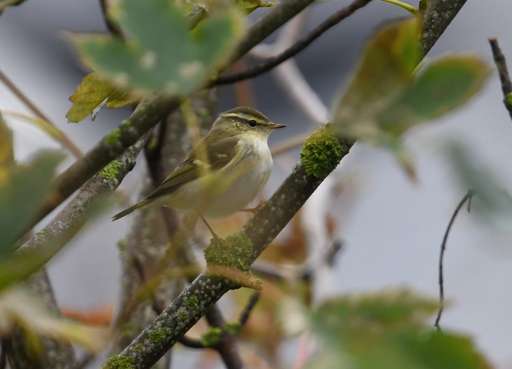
(1) Hey, how wide's the green leaf at x=401, y=90, in centimeters? No need to be exact.
Solution: Something like 5 cm.
(2) Which has the larger distance to the camera, the green leaf at x=401, y=90 or the lichen-covered branch at x=82, y=205?
Solution: The lichen-covered branch, it's more distant.
(3) What distance is there between the green leaf at x=401, y=90 and the lichen-covered branch at x=82, y=205, in centimeters? No need to be exact.
Solution: They're about 26 cm apart.
(4) Quick check: the lichen-covered branch at x=82, y=205 wider than 3 cm? Answer yes or no.
Solution: no
